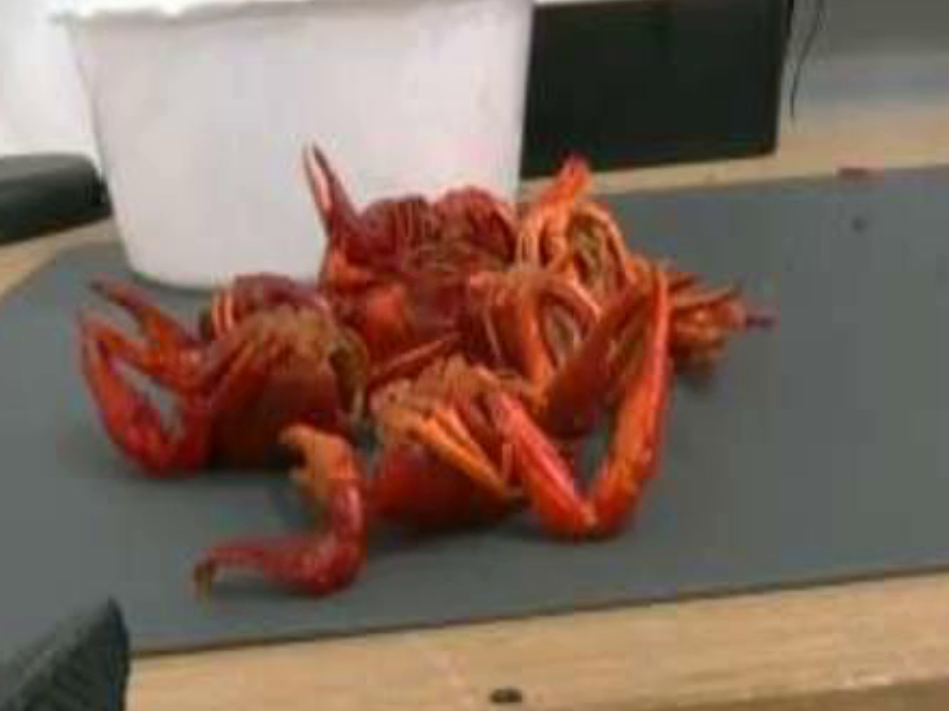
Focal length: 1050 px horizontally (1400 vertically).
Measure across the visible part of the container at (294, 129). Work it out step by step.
Actual size ≈ 18.3 cm
Edge pixels: (100, 149), (522, 107)
Size in pixels = √((522 − 100)² + (149 − 107)²) = 424 px
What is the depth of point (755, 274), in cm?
41.1
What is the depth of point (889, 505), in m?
0.229
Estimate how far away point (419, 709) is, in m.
0.182
